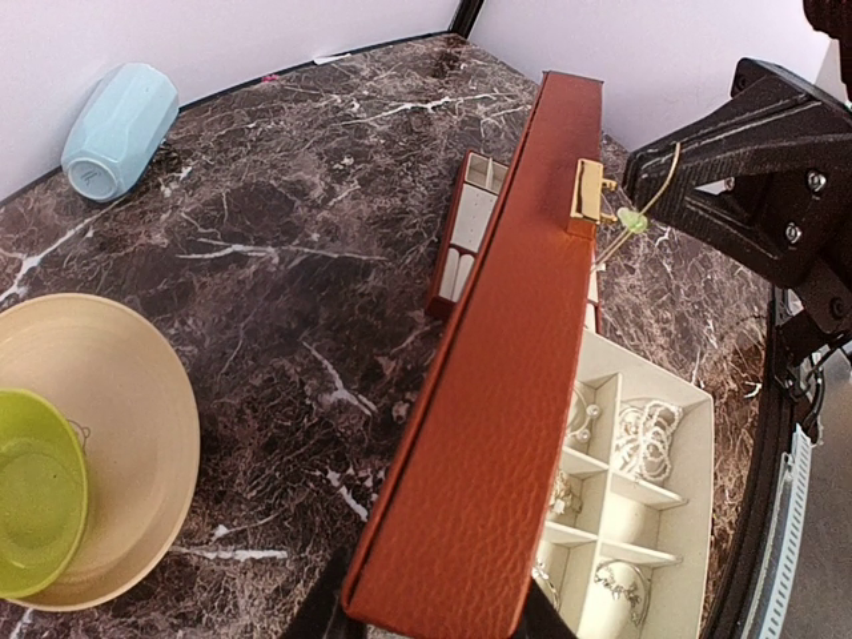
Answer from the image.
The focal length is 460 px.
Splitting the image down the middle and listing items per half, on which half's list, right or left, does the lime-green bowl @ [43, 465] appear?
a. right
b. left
b.
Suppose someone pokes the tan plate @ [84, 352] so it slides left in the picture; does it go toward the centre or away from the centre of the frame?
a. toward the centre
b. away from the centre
b.
